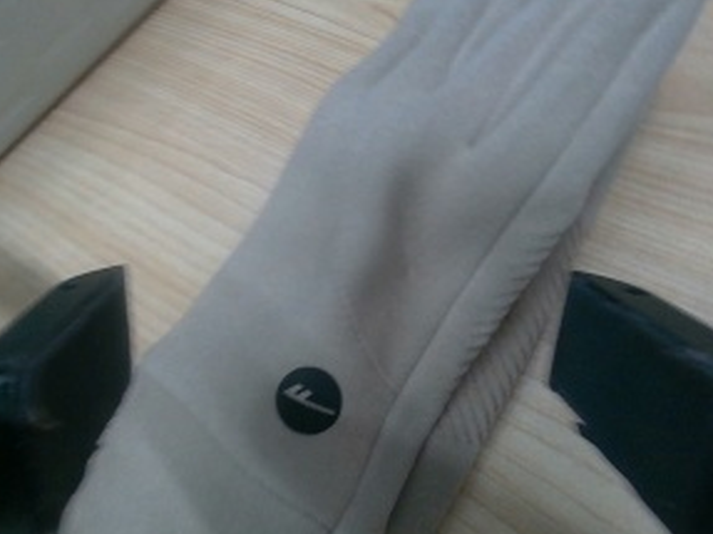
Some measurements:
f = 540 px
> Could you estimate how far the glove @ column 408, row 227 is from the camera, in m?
0.160
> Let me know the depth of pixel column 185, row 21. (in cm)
25.3
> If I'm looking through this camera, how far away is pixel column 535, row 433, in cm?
14.4
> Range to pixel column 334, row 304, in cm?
15.3
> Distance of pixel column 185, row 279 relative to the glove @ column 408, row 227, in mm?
79
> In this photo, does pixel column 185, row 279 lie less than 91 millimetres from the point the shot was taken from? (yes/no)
no
